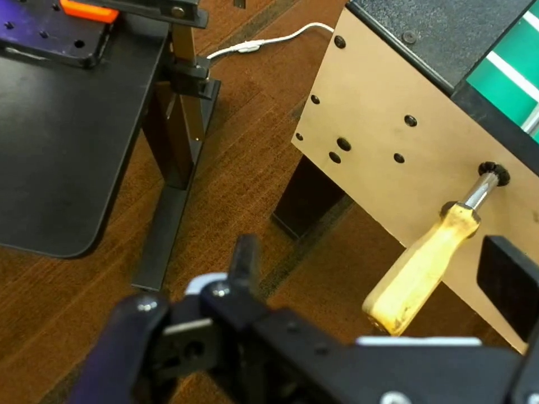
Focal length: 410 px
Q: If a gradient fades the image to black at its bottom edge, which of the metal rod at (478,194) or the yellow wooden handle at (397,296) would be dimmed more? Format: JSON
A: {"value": "the yellow wooden handle"}
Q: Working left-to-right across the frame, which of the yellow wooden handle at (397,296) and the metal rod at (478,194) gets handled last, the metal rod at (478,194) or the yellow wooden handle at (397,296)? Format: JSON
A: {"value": "the metal rod"}
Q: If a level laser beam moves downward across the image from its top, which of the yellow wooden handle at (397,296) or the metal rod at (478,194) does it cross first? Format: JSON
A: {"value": "the metal rod"}
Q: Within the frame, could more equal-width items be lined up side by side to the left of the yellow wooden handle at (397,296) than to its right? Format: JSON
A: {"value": "yes"}
